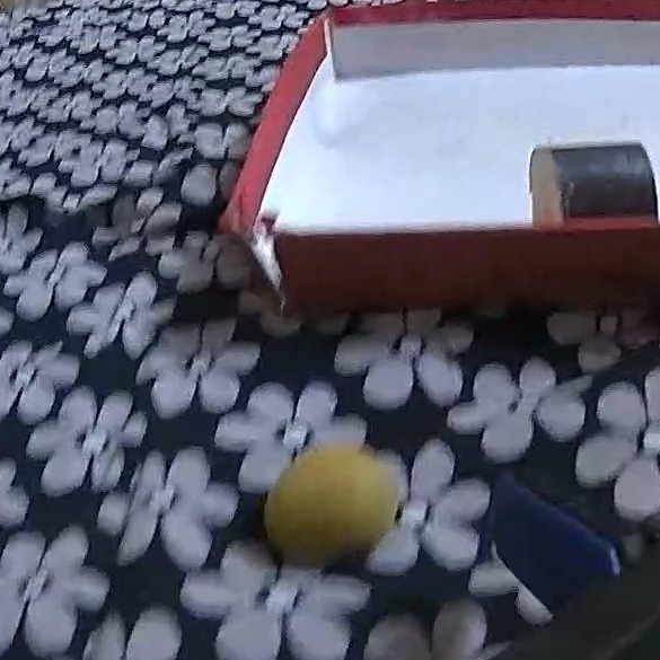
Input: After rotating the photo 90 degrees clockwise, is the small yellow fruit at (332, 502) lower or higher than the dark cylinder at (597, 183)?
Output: Higher.
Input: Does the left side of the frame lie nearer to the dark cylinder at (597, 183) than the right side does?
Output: No.
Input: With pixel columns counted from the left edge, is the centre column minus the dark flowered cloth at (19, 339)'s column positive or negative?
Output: Positive.
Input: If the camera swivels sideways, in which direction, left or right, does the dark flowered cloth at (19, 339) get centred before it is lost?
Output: Left.
